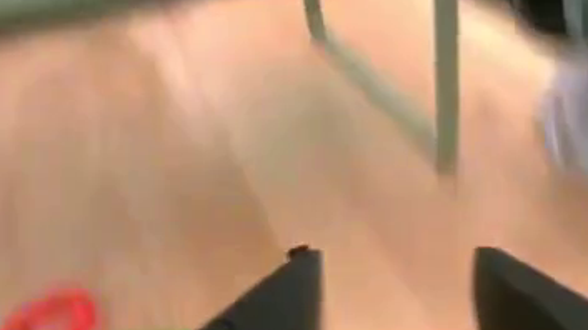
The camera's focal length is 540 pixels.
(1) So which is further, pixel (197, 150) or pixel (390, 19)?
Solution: My answer is pixel (390, 19).
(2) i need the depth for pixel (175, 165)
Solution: Approximately 14.5 in.
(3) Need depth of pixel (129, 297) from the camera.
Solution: 11.0 in, roughly.
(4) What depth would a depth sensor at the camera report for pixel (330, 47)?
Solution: Looks like 18.9 in.
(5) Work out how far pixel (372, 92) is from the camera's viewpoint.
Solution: Looks like 16.2 in.
